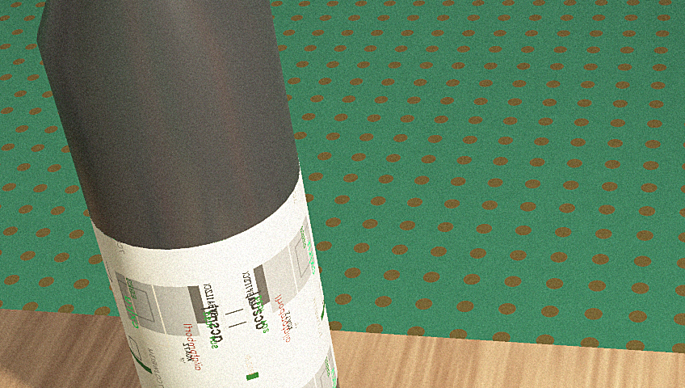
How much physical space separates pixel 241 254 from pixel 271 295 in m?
0.03

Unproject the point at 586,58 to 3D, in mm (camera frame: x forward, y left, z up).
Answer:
(2131, -399, 222)

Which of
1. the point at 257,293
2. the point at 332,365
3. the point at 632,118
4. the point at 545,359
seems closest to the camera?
the point at 257,293

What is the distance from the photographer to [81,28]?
17.93 inches

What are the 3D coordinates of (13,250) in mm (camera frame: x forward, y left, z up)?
(1906, 482, -82)

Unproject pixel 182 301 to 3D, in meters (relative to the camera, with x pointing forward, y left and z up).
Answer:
(0.513, 0.063, -0.043)

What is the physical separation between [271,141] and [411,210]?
4.494ft

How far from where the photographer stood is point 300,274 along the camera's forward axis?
21.06 inches

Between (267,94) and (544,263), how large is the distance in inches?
50.43

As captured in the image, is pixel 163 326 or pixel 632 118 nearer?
pixel 163 326

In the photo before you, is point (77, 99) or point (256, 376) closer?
point (77, 99)

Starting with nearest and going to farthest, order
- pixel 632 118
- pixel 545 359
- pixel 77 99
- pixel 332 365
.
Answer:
pixel 77 99 → pixel 332 365 → pixel 545 359 → pixel 632 118

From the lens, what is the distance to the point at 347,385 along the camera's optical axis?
0.65 m

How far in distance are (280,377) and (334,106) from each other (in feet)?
5.19

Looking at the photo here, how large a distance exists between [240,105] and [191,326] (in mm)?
99

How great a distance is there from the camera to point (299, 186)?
0.53 meters

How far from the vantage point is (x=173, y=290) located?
20.07 inches

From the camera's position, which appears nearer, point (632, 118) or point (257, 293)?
point (257, 293)

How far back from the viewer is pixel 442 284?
67.59 inches

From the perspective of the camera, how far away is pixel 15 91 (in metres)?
2.29

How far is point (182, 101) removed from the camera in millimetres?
461

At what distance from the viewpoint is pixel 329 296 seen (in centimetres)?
172.8

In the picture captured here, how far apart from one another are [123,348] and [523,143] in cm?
133.3
